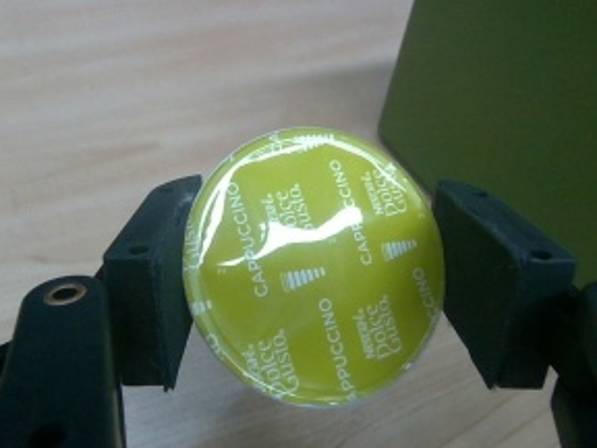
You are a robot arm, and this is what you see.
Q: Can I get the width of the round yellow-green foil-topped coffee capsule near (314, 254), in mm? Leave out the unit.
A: 51
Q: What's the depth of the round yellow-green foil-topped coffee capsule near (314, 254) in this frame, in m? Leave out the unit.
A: 0.09
